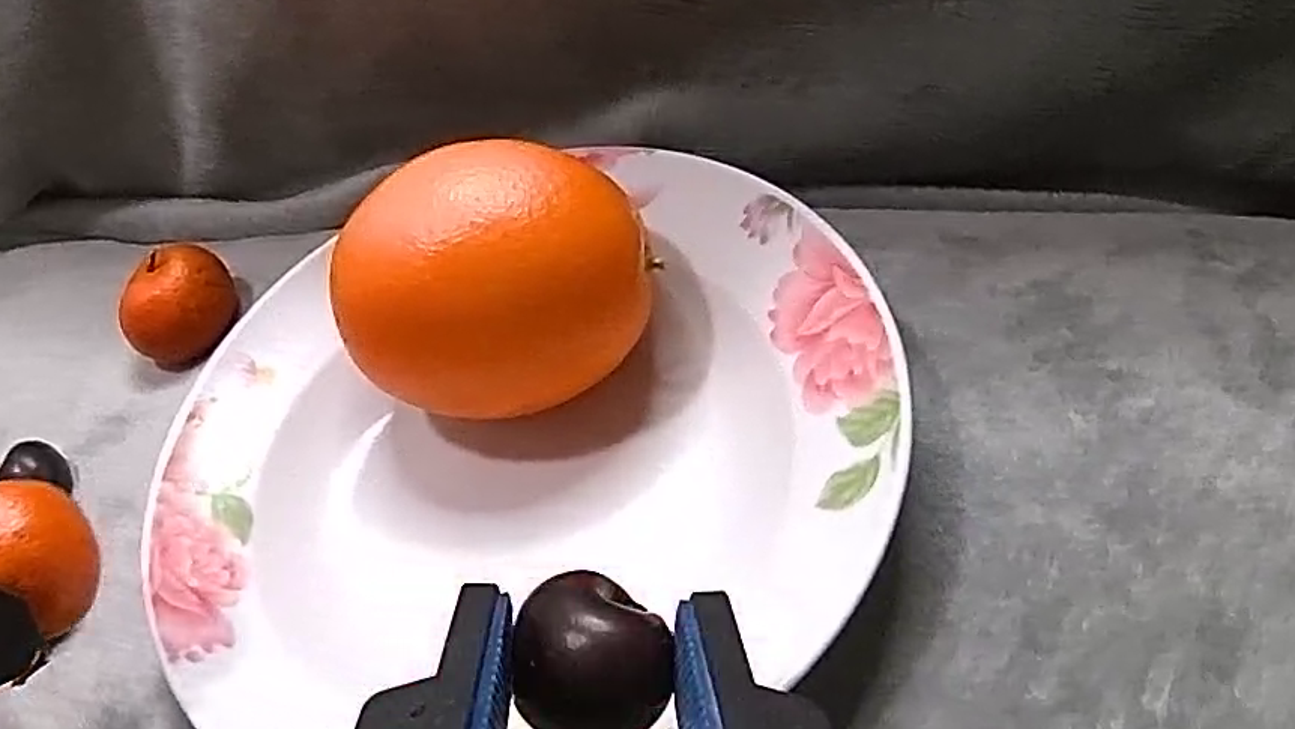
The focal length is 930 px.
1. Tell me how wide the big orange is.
2.9 inches
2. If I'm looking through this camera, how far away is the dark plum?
4.6 inches
